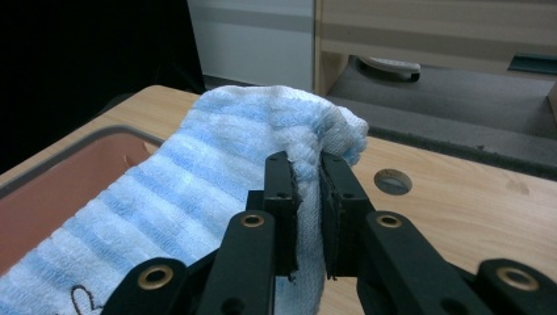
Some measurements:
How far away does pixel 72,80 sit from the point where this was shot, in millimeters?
1337 mm.
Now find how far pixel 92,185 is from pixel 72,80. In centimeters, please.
127 cm.
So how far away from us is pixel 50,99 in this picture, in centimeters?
128 cm.
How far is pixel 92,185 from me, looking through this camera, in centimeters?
38 cm.
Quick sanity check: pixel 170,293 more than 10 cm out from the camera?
No.
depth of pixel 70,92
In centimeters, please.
134 cm.
